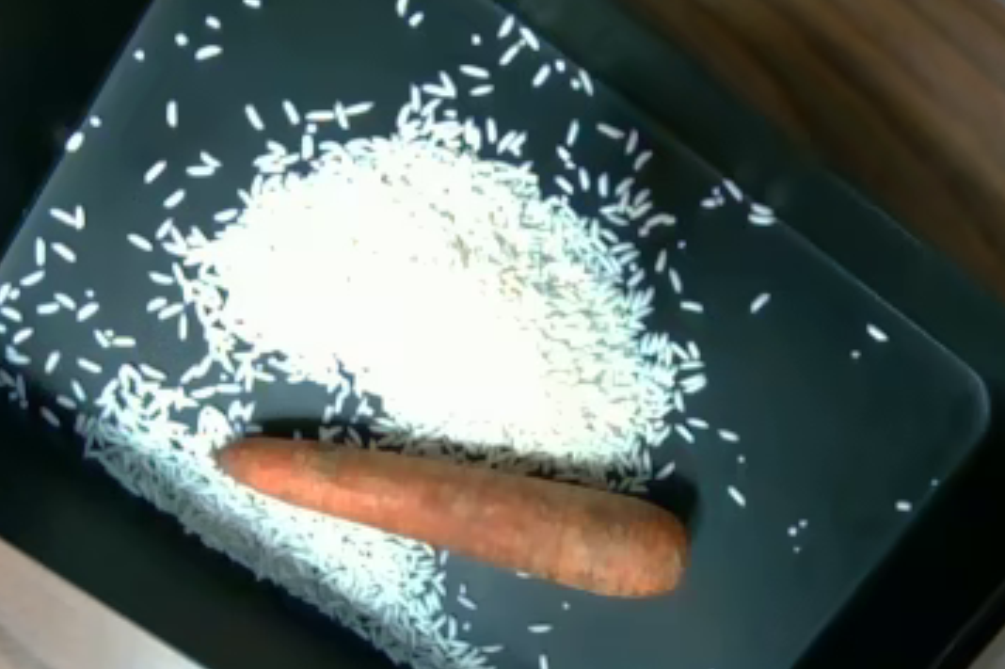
<question>What does the carrot stick measure across (cm)? Just the number.</question>
<answer>2.4</answer>
<question>How long is the carrot stick physically (cm)? Just the number.</question>
<answer>13.0</answer>
<question>I want to know how far the black tray is from the camera. In cm, please. Just the number.</question>
<answer>25.1</answer>
<question>How far away does the carrot stick sit from the point where this was shot (cm)? Just the number.</question>
<answer>24.1</answer>
